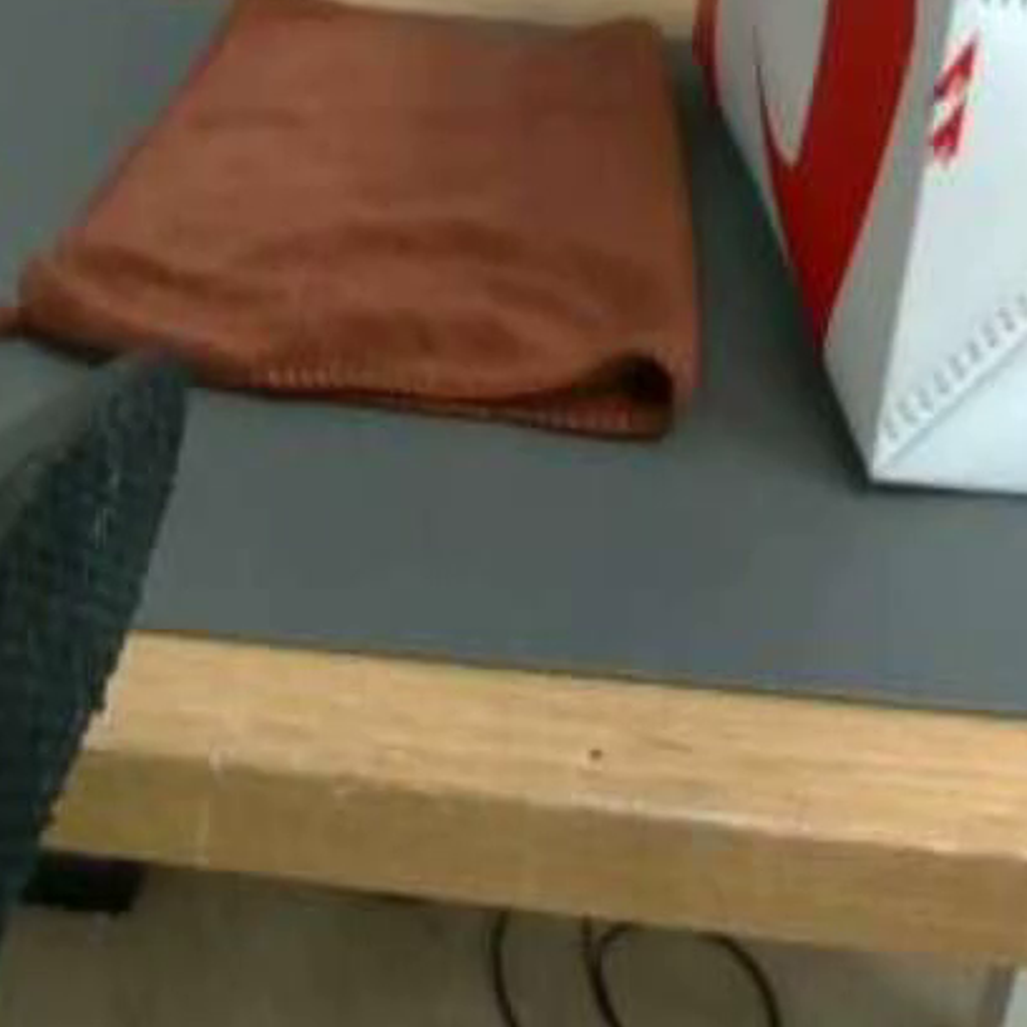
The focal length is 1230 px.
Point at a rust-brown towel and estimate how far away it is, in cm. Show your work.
Location: (409, 210)
Edges: (121, 163), (690, 237)
Span in the image = √((690 - 121)² + (237 - 163)²) = 574 px
True span ≈ 20.4 cm
Depth = focal length · true span / span in the image = 1230 · 20.4 / 574 = 43.7 cm
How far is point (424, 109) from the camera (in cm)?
49.6
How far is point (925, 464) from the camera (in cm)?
32.0
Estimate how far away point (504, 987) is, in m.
1.16
